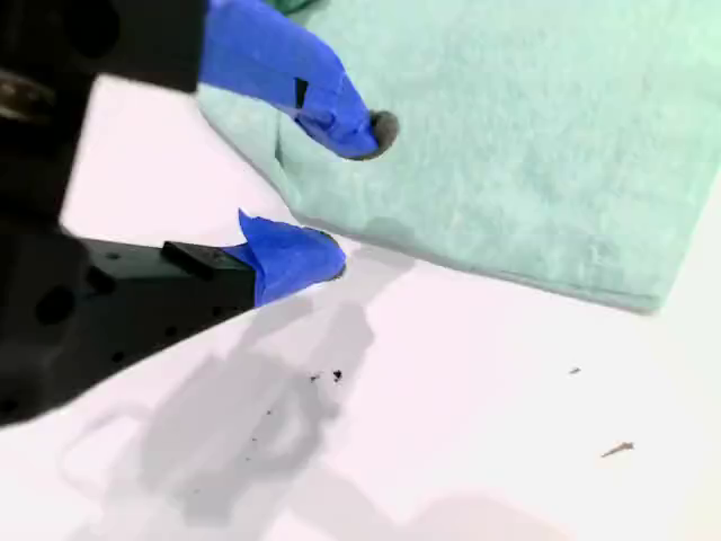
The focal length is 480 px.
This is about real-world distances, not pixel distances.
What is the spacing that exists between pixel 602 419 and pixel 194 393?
0.116m

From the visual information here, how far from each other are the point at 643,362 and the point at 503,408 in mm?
35

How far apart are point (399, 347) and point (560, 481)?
51mm

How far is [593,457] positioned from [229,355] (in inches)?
4.19

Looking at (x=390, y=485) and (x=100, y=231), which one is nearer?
(x=390, y=485)

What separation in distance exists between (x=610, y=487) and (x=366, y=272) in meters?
0.085

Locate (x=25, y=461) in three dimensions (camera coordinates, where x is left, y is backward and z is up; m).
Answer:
(0.117, -0.163, -0.072)

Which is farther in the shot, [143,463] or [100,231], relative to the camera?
[100,231]

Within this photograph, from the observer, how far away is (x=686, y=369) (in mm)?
113

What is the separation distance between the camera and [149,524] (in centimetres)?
13.8

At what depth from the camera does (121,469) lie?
0.490 ft

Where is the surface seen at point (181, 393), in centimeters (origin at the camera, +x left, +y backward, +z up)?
(6.4, -15.4, -4.6)

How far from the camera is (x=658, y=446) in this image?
0.108m

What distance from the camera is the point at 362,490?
12.4cm

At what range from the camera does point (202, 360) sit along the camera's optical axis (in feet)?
0.515

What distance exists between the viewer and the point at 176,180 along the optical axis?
20.5cm

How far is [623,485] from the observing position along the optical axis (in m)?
0.108

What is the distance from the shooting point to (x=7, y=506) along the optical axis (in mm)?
157

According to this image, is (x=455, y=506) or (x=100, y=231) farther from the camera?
(x=100, y=231)

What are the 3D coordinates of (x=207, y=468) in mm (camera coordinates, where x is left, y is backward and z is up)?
(50, -139, -64)
